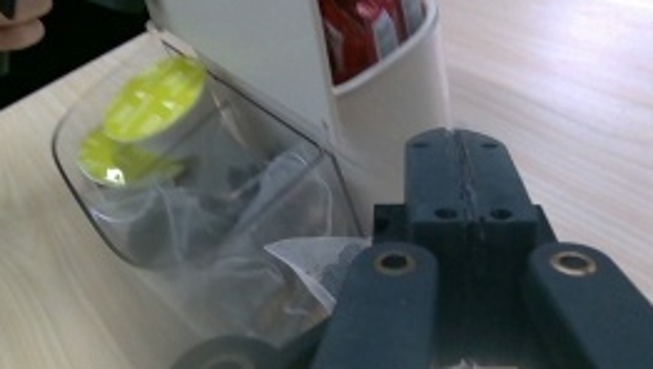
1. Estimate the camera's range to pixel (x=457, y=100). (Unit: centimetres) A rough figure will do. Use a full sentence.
Looking through the camera, pixel (x=457, y=100) is about 38 cm away.
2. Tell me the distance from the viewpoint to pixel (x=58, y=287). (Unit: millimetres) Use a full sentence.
The range from the camera to pixel (x=58, y=287) is 367 mm.
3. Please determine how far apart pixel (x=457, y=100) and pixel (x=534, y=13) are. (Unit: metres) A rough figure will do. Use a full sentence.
Going straight from pixel (x=457, y=100) to pixel (x=534, y=13) covers 0.13 m.
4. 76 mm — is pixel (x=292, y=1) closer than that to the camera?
no
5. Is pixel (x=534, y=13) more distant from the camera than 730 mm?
no
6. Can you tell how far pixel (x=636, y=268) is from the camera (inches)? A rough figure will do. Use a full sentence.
The range from the camera to pixel (x=636, y=268) is 10 in.
